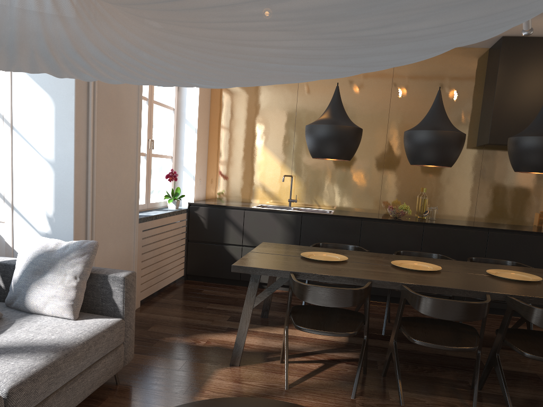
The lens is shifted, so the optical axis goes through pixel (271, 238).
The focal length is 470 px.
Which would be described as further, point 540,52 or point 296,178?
point 296,178

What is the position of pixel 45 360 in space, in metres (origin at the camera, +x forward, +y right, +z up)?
(2.06, -0.99, -0.53)

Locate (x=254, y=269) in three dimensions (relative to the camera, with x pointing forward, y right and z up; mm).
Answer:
(3020, -111, -198)

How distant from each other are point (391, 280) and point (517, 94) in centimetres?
300

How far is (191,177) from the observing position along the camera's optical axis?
5386 millimetres

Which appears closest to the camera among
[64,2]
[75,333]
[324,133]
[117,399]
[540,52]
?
[64,2]

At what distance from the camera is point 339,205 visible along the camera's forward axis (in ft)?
18.4

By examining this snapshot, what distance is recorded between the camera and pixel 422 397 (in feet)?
9.37

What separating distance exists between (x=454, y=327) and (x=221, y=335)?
5.59ft

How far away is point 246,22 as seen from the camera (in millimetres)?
474

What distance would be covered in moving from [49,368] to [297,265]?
1.66 m

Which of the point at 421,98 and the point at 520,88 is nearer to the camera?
the point at 520,88

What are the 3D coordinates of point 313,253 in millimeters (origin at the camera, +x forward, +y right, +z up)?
(3632, 322, -115)

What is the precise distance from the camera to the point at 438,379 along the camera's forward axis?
123 inches

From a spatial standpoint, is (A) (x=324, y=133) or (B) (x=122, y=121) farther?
(B) (x=122, y=121)

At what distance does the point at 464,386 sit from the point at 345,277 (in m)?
1.08

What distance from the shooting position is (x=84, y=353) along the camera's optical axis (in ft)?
7.50

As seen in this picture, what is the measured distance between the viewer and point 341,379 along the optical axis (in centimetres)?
303

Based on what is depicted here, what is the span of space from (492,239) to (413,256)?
3.46 ft

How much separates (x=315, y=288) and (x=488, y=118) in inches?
132

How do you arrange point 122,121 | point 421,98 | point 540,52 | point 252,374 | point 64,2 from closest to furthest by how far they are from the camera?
point 64,2
point 252,374
point 122,121
point 540,52
point 421,98

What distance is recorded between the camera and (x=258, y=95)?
5.61m

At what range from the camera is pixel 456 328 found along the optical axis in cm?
293
